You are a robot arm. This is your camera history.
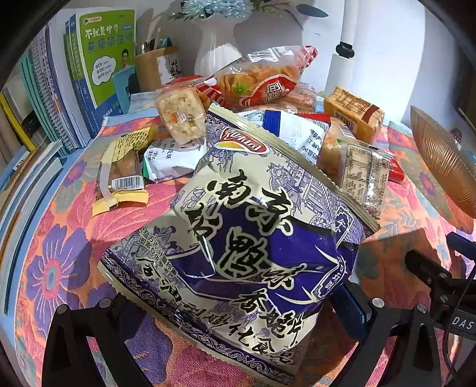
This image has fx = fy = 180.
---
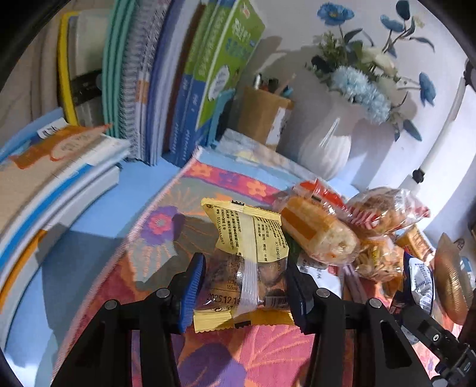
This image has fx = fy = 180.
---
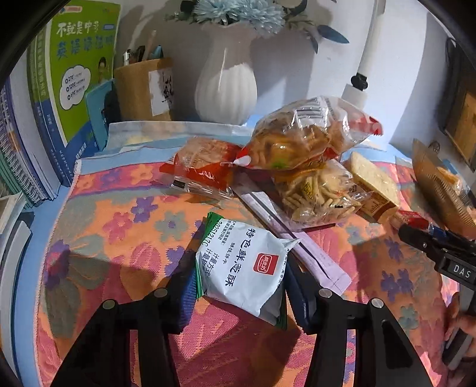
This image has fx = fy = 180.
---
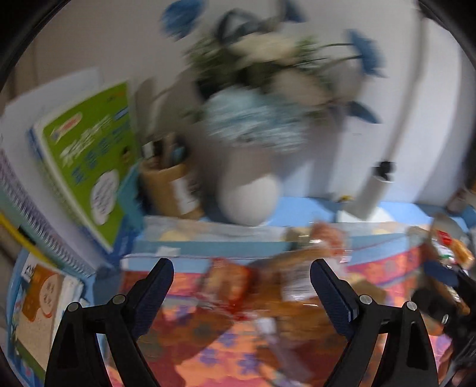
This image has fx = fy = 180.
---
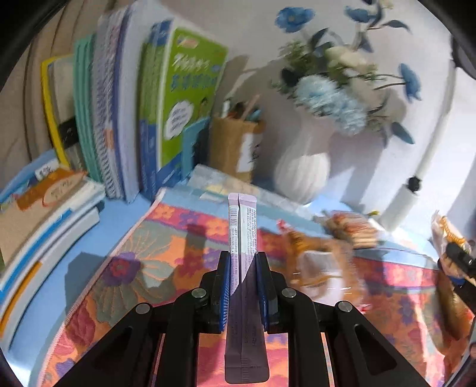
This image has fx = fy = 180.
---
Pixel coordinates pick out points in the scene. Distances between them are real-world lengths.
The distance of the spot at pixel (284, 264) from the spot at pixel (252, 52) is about 0.356 meters.
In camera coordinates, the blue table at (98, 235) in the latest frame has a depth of 0.192 meters.
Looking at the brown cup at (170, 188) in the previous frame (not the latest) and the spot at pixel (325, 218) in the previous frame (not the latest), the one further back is the spot at pixel (325, 218) in the previous frame (not the latest).
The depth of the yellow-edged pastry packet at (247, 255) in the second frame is 0.092 meters.
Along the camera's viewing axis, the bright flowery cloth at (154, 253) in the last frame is 0.180 meters out.
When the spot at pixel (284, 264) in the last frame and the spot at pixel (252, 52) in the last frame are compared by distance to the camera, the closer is the spot at pixel (284, 264) in the last frame.
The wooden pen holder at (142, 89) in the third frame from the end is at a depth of 0.178 meters.
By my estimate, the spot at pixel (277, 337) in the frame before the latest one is 0.176 meters from the camera.
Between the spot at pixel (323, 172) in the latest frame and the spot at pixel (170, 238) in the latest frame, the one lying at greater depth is the spot at pixel (323, 172) in the latest frame.
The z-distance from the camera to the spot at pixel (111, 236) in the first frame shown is 0.115 meters.
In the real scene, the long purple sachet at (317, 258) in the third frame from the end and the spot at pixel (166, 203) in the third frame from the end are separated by 0.129 meters, point to point.
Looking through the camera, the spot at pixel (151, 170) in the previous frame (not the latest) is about 0.227 meters away.
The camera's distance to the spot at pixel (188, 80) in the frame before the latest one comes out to 0.208 meters.
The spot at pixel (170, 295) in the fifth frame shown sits 0.149 meters from the camera.
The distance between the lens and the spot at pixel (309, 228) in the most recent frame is 0.260 meters.
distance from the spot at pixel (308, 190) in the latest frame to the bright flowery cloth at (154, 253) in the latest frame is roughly 0.234 meters
